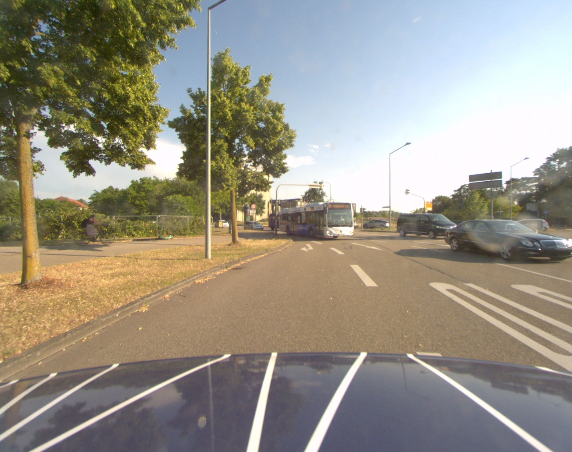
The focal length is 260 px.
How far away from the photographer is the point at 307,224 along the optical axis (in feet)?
77.8

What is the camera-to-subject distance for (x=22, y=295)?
16.1 feet

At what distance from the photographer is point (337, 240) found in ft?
68.3

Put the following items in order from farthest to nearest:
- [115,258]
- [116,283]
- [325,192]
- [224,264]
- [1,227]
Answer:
1. [325,192]
2. [1,227]
3. [115,258]
4. [224,264]
5. [116,283]

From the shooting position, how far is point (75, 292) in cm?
550

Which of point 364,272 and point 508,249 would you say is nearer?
point 364,272

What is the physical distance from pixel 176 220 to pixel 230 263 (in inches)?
712

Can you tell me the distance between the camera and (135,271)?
814 centimetres

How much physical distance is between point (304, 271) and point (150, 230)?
1897cm

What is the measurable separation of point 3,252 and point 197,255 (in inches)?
325

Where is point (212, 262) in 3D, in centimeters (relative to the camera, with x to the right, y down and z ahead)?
(-276, 136, 971)

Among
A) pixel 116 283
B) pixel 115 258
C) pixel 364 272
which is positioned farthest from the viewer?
pixel 115 258

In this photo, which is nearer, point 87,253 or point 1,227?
point 87,253

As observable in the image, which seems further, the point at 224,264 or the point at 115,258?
the point at 115,258

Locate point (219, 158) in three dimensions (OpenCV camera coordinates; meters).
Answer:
(-3.42, -3.44, 13.25)

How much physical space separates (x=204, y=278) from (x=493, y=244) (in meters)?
10.4

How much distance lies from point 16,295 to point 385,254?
12275 mm

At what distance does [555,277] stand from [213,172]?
11.7 meters

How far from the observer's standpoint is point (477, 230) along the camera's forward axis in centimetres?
1307

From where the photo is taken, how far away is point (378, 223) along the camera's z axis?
39343 mm

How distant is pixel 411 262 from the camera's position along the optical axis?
10.1m

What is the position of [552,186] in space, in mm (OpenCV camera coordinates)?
(68310, -10096, 70892)

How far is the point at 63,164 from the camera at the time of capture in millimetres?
6489
